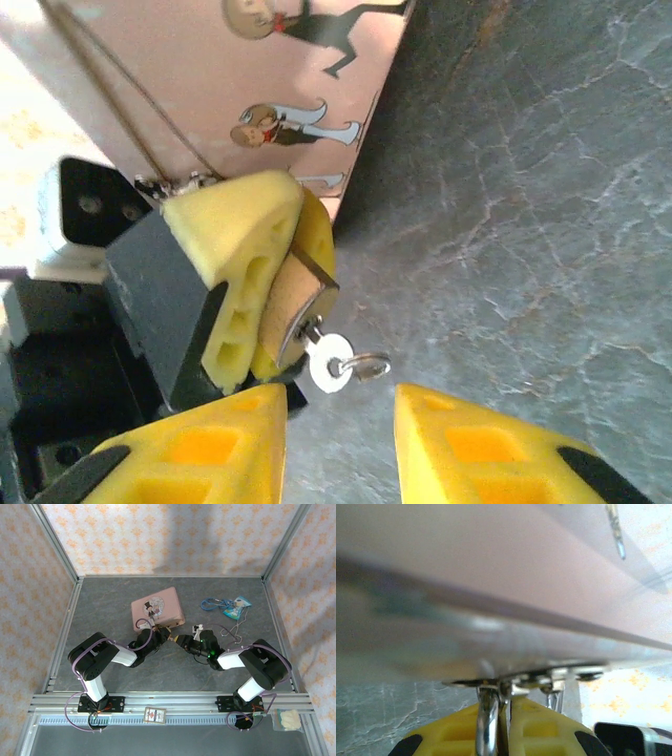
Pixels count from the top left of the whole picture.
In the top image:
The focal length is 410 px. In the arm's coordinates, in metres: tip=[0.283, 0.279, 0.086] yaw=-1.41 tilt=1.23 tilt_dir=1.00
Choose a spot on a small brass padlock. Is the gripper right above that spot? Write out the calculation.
Small brass padlock: pixel (286, 310)
Where the gripper would land: (552, 388)
Error right in the picture ~ -0.024 m
Error up in the picture ~ 0.022 m
Picture right, in the arm's axes = (cos(yaw), sin(yaw)) = (cos(-1.41), sin(-1.41)) = (0.160, -0.987)
Picture up, in the arm's axes = (-sin(yaw), cos(yaw)) = (0.987, 0.160)
Move = error right * picture right + error up * picture up = -0.024 * (0.160, -0.987) + 0.022 * (0.987, 0.160) = (0.018, 0.027) m
Goal = tip + move = (0.283, 0.279) + (0.018, 0.027) = (0.301, 0.306) m
Length of the move = sqrt(0.018**2 + 0.027**2) = 0.032 m
Lined up (within 0.02 m)? 0.032 >= 0.02, so no
